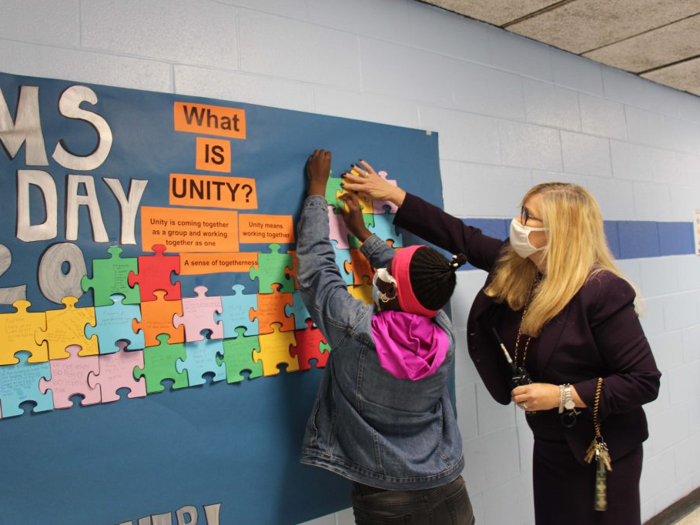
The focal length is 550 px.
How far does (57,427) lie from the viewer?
1361 millimetres

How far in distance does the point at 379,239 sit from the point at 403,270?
1.61 feet

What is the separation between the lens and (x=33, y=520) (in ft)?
4.33

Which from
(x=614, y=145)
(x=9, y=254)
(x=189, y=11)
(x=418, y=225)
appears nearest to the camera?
(x=9, y=254)

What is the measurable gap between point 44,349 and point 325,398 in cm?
77

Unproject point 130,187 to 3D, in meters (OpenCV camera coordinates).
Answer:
(-0.60, -0.21, 1.50)

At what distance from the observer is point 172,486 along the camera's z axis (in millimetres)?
1529

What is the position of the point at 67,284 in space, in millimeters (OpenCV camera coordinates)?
(-717, 56, 1381)

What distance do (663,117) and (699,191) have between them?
682mm

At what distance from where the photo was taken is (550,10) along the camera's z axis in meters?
2.42

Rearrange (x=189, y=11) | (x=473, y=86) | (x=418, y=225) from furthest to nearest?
(x=473, y=86) > (x=418, y=225) > (x=189, y=11)

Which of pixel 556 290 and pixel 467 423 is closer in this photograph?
pixel 556 290

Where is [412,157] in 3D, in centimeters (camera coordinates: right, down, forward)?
(24, -41, 217)

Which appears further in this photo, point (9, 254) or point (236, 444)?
point (236, 444)

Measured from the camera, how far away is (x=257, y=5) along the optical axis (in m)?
1.77

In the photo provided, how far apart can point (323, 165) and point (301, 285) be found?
0.43 meters

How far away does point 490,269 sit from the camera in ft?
6.89

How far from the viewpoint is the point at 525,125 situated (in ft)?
8.79

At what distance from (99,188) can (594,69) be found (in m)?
2.77

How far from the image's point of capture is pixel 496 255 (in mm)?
2078

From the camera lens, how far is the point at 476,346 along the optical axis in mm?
1984

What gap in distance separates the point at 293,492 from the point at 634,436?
43.3 inches

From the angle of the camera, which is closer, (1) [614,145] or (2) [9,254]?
(2) [9,254]
